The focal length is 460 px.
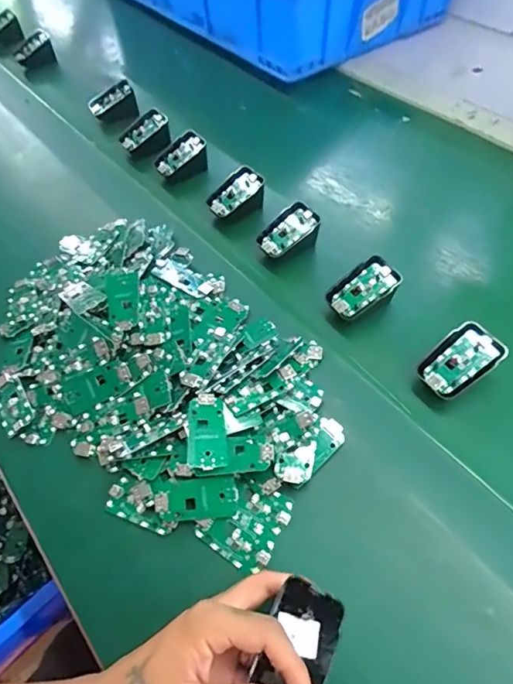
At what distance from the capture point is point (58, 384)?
41.9 centimetres

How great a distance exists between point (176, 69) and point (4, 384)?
66.5 centimetres

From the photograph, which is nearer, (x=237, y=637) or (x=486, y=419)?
(x=237, y=637)

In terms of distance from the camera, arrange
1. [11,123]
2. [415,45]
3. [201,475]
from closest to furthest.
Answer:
[201,475] → [11,123] → [415,45]

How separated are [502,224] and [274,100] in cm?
39.3

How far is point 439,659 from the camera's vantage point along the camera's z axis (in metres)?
0.304

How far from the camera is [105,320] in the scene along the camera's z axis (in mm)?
438

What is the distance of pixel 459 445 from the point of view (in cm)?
70.2

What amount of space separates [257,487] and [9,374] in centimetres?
25.9

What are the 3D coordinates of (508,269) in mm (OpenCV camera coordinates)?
(347, -99, 643)

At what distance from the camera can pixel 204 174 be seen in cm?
62.3

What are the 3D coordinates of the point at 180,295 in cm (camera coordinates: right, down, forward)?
(-7.5, -4.5, 45.9)

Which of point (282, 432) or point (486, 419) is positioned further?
point (486, 419)

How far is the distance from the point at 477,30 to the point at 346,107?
295 mm

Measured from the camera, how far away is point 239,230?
1.881 feet

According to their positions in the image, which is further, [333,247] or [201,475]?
[333,247]

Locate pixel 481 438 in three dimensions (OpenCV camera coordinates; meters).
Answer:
(0.337, 0.145, 0.692)

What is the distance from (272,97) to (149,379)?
1.795 feet

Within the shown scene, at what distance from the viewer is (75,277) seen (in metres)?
0.496

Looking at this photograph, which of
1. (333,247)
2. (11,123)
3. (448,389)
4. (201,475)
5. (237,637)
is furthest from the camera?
(11,123)

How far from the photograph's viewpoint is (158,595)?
0.336 metres

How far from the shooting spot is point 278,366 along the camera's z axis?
40.3cm

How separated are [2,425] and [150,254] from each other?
223mm
